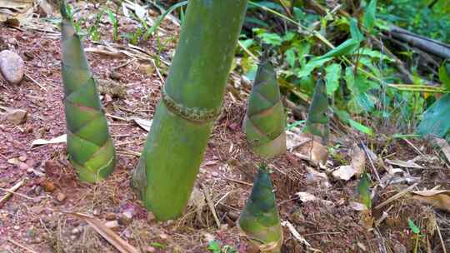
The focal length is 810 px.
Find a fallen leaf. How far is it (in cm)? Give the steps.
Pixel: (404, 163)
Endpoints: (386, 161), (422, 167)
Size in pixels = sqrt((422 - 386)**2 + (167 - 161)**2) = 36 px
True size ~ 9.0 cm
Distance from the camera = focal length * true size / size in pixels = 810 * 9.0 / 36 = 202.5 cm
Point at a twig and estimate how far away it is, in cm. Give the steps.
Pixel: (211, 205)
Endpoints: (202, 184), (219, 228)
Size in pixels = sqrt((219 - 202)**2 + (228 - 184)**2) = 47 px
True size ~ 9.1 cm
Distance from the camera = focal length * true size / size in pixels = 810 * 9.1 / 47 = 156.8 cm
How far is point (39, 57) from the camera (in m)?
1.914
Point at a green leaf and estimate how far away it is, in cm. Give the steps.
Pixel: (342, 49)
Endpoints: (320, 58), (358, 42)
Size in pixels = sqrt((358 - 320)**2 + (58 - 42)**2) = 41 px
True size ~ 10.1 cm
Distance from the camera = focal length * true size / size in pixels = 810 * 10.1 / 41 = 199.5 cm
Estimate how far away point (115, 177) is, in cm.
150.1
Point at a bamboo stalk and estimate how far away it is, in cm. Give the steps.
Pixel: (265, 115)
Endpoints: (264, 62), (267, 156)
Size in pixels = sqrt((267 - 264)**2 + (156 - 62)**2) = 94 px
True size ~ 19.5 cm
Distance from the camera = focal length * true size / size in pixels = 810 * 19.5 / 94 = 168.0 cm
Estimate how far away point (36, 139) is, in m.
1.593
